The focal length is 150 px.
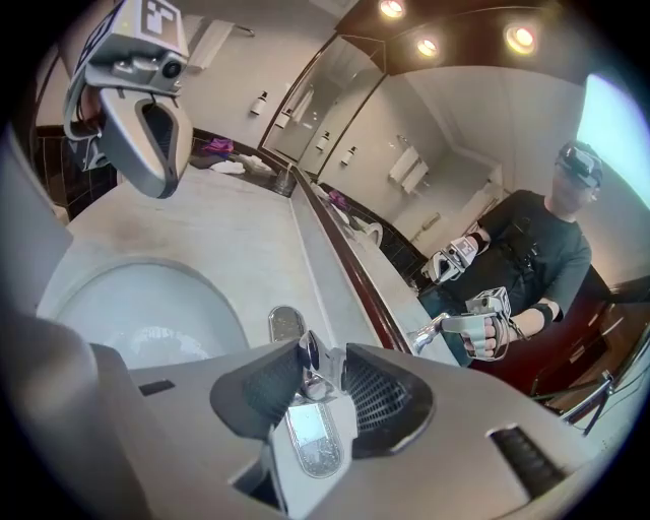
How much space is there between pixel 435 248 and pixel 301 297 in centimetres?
166.0

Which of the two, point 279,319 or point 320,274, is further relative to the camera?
point 320,274

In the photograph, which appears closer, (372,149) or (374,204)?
(372,149)

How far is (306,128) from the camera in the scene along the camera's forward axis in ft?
3.248

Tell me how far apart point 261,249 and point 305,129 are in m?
1.210

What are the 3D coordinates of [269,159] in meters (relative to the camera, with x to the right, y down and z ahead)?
(-0.359, -0.649, 0.827)

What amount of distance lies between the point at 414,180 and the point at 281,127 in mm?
1339

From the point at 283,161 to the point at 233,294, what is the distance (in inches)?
33.90

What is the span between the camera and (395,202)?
1.574 metres

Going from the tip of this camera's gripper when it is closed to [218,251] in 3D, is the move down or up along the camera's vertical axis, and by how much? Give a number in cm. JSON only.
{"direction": "up", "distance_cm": 7.8}

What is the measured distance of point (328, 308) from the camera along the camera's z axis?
31.6cm

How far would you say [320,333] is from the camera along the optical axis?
27.8 centimetres

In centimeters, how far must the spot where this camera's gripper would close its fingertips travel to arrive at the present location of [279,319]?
17.0

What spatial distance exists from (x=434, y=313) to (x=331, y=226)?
2.063ft

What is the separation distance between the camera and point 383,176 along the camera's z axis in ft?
4.374

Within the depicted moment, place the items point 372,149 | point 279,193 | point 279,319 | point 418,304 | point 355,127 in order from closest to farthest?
point 279,319
point 418,304
point 279,193
point 355,127
point 372,149

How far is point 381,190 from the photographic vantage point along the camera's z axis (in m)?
1.441

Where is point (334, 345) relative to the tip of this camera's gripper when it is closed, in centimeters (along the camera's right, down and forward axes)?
(2.2, 10.3, 16.4)

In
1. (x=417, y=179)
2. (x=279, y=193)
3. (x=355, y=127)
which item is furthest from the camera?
(x=417, y=179)

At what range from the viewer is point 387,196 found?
4.926 feet

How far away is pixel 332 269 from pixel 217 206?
386mm

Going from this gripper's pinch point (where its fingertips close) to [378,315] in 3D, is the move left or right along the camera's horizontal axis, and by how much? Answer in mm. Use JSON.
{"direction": "right", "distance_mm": 84}

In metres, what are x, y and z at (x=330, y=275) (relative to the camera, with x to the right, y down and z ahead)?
(0.008, 0.028, 0.336)

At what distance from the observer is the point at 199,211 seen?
0.327 m

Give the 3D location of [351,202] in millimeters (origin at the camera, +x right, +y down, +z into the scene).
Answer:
(251, -608, 1472)

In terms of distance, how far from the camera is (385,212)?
165.7 centimetres

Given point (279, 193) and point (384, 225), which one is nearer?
point (279, 193)
